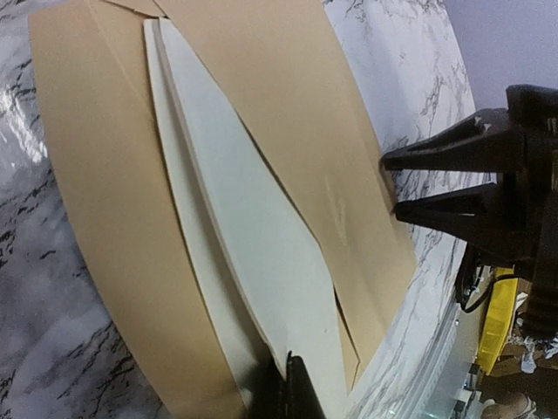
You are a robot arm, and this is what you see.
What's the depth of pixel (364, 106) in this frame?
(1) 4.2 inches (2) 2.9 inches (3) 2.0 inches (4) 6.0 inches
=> (4) 6.0 inches
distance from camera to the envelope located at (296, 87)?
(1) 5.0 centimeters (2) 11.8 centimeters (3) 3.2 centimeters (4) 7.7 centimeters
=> (2) 11.8 centimeters
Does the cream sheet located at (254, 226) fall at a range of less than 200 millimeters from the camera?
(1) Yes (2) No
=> (1) Yes
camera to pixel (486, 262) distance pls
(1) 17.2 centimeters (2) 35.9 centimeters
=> (2) 35.9 centimeters
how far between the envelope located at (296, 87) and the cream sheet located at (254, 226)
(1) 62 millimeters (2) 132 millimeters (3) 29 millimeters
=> (1) 62 millimeters
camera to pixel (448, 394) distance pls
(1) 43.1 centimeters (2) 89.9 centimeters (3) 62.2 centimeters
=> (1) 43.1 centimeters
